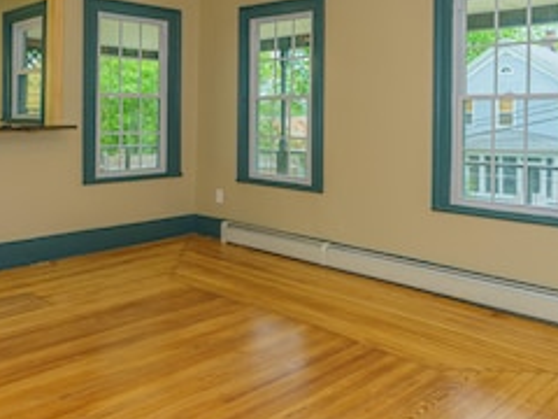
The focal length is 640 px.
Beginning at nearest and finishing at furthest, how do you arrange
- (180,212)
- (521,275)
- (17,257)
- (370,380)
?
(370,380)
(521,275)
(17,257)
(180,212)

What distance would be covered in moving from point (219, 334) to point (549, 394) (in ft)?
5.52

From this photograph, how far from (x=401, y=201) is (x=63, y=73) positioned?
2.86 metres

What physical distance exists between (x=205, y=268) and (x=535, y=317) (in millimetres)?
2370

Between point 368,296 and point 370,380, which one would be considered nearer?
point 370,380

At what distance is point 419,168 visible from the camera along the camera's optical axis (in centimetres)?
457

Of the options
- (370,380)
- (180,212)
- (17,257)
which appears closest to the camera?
(370,380)

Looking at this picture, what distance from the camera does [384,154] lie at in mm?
4773

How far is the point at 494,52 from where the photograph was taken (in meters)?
4.16

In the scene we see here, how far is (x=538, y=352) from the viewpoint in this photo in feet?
11.4

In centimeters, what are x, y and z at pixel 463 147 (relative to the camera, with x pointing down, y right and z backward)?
(-44, 126, -438)

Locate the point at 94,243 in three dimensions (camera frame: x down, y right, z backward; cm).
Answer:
(26, -158, -555)

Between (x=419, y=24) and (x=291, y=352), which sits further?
(x=419, y=24)

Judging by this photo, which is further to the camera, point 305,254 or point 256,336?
point 305,254

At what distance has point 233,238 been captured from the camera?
5.86m

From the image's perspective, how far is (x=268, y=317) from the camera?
13.0 feet

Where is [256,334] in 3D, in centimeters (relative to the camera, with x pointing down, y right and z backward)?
(67, -13, -370)

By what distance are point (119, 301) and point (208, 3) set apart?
3100 mm

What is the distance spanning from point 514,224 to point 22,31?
13.4 feet

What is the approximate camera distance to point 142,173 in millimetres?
5879

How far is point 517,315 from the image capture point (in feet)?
13.3

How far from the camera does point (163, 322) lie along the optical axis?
385 centimetres

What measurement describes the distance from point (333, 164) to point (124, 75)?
2.06 m
